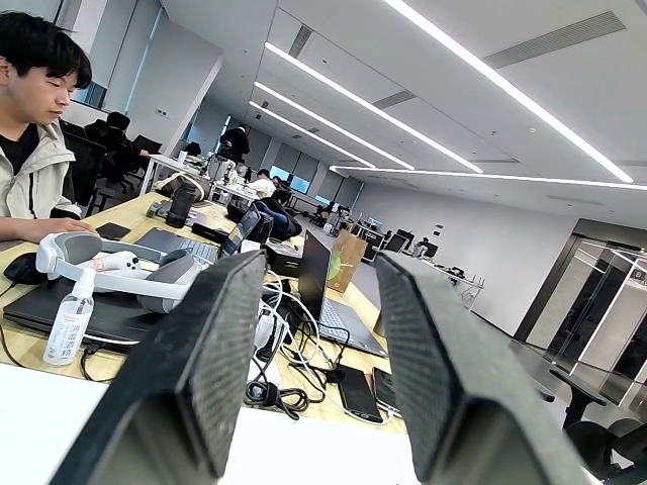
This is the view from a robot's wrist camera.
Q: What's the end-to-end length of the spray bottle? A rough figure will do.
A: roughly 145 millimeters
